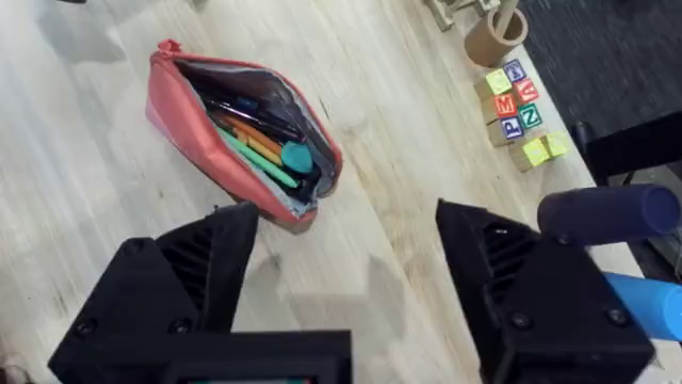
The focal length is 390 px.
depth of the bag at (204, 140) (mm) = 370
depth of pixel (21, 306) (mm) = 382
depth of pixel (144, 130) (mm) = 433
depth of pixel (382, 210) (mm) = 478
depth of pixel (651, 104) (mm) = 1776
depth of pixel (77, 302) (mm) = 393
